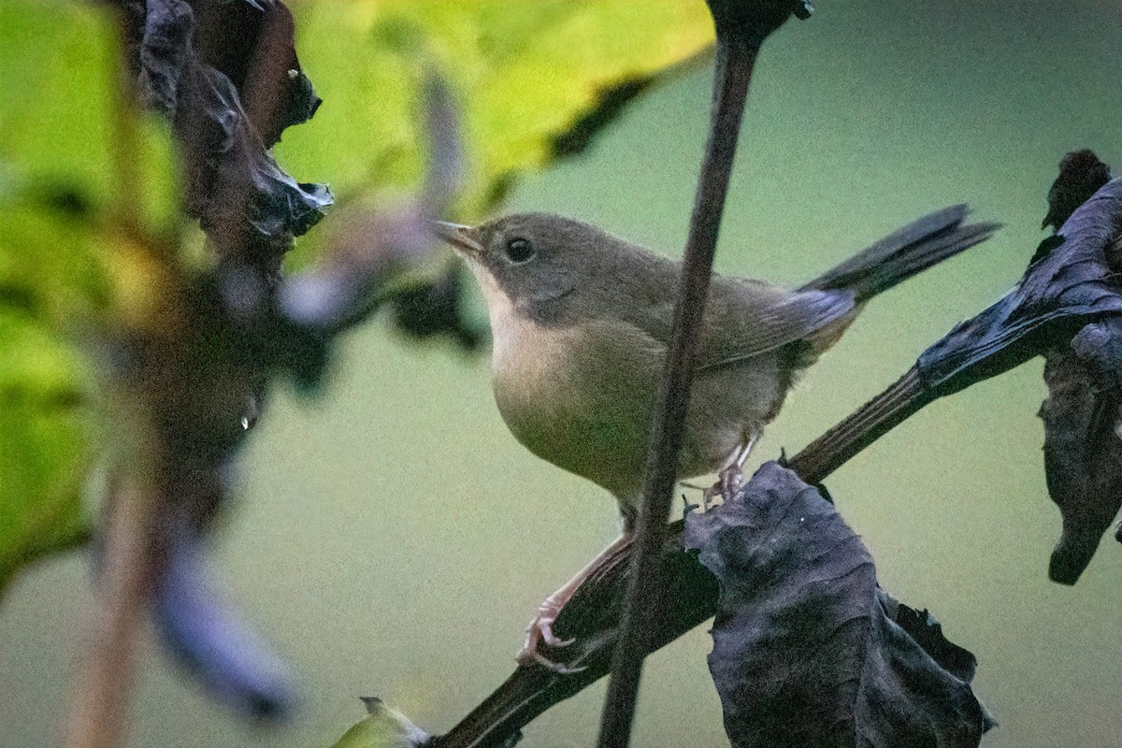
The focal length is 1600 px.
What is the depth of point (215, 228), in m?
0.258
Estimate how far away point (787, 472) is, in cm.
25.5
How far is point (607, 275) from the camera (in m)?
0.332
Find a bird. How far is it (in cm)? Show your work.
Pixel: (623, 338)
Endpoints: (497, 393), (995, 226)
Span in pixels = √((995 − 497)² + (393 − 226)²) = 525 px
Physical span ≈ 10.5 cm
Distance from the camera = focal length × physical span / span in pixels = 1600 × 10.5 / 525 = 32.0 cm
